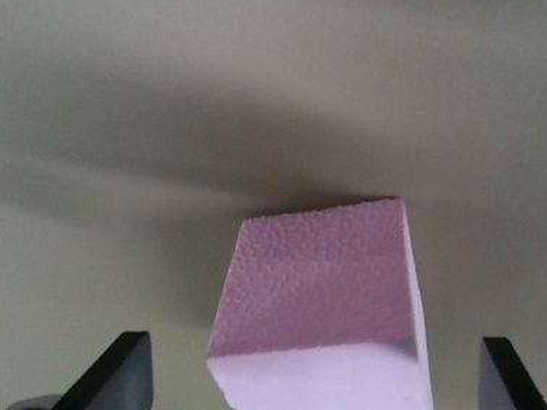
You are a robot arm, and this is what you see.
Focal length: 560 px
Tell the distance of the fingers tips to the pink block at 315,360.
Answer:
0.5 in, roughly.
